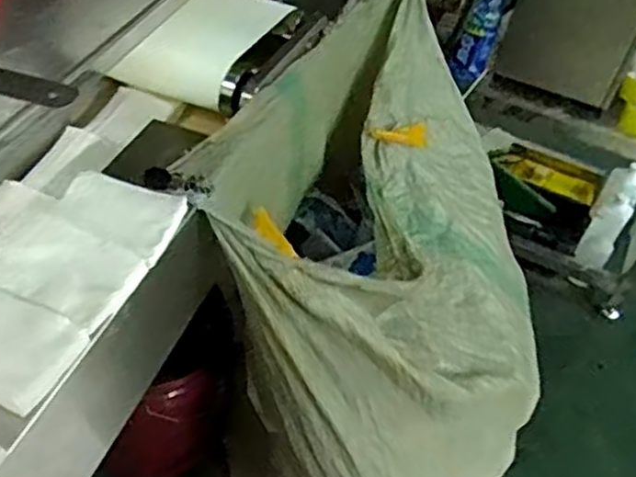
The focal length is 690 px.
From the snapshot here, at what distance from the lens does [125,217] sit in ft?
1.790

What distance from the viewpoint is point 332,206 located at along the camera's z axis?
1174 mm

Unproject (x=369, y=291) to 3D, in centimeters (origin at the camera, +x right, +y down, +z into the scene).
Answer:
(5.9, 6.3, 81.6)

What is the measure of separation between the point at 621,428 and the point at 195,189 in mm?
1398

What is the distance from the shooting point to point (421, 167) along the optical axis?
1.108 metres

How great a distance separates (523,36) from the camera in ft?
5.630

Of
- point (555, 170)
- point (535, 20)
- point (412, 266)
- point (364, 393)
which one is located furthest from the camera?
point (555, 170)

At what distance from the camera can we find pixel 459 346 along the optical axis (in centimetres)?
98.6

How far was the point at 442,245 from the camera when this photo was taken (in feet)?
3.554

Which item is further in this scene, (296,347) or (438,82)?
(438,82)

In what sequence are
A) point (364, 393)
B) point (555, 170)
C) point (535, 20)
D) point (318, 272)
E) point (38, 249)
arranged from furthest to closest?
point (555, 170) > point (535, 20) > point (364, 393) > point (318, 272) > point (38, 249)

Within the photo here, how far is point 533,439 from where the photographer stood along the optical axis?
5.285 ft

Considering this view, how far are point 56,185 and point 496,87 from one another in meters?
1.222

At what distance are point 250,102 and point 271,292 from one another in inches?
7.92

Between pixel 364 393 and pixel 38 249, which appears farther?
pixel 364 393

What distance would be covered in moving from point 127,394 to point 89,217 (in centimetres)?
77.9

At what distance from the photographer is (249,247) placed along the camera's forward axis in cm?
65.8

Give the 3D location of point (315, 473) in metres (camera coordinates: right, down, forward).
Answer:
(-0.004, 0.327, 0.955)

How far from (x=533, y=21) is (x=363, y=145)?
82.2 cm

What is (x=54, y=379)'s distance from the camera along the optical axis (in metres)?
0.447

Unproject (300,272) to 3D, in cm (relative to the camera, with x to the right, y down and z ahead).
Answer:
(-1.8, 3.5, 71.0)

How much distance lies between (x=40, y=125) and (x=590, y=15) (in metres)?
1.259

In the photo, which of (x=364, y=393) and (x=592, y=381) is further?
(x=592, y=381)
